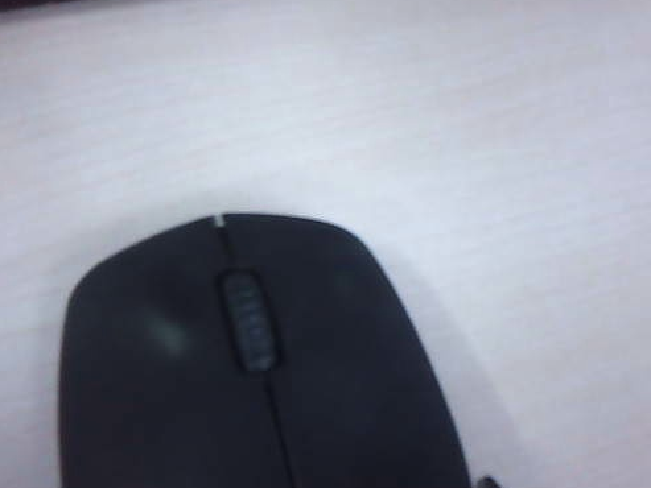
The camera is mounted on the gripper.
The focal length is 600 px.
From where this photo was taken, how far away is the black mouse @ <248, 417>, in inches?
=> That's 3 in.
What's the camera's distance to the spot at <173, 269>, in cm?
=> Approximately 10 cm.
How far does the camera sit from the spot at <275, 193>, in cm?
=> 14 cm or so.
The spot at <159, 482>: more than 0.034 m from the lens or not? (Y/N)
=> Y
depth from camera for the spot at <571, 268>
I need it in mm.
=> I'd estimate 144 mm.
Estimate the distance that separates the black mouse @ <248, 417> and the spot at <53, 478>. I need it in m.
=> That's roughly 0.05 m.
